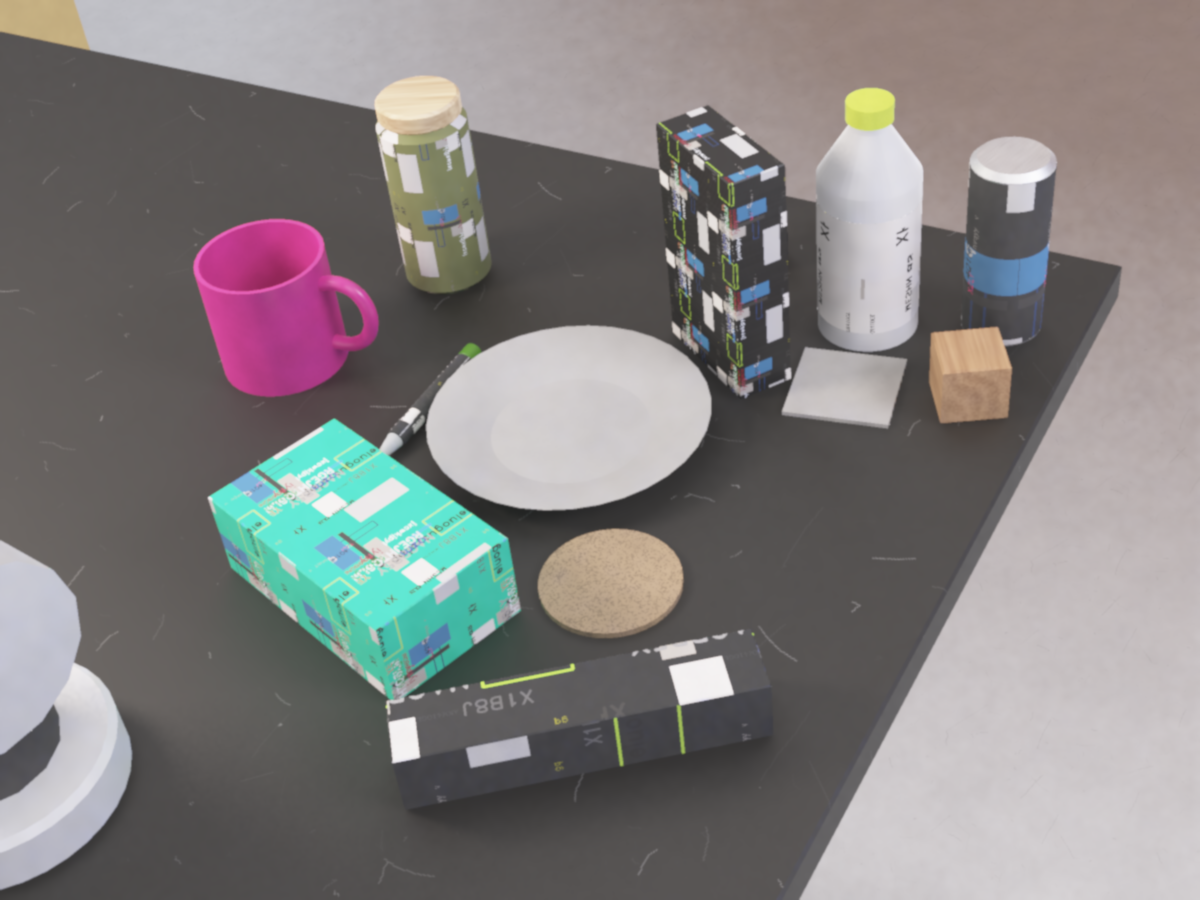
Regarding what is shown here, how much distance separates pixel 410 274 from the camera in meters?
1.222

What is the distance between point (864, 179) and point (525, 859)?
1.555 ft

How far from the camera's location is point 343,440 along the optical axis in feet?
3.329

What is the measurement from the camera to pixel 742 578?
0.978 meters

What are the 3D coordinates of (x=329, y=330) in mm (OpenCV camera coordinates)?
(-186, -82, 1148)

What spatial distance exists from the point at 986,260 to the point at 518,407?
0.319 m

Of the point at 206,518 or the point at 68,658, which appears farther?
the point at 206,518

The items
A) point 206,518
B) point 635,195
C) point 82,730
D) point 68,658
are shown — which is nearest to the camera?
point 68,658

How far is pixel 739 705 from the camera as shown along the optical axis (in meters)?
0.868

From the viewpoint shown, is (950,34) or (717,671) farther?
(950,34)

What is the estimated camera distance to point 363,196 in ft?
4.395

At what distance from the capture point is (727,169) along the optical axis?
100.7 centimetres

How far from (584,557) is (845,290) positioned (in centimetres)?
26.1

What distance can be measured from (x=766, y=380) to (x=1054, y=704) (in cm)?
72.0

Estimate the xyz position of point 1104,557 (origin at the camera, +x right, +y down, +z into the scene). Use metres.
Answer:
(0.545, 0.116, 1.806)

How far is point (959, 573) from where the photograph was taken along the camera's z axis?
38.29 inches

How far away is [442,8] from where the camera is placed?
2.965m
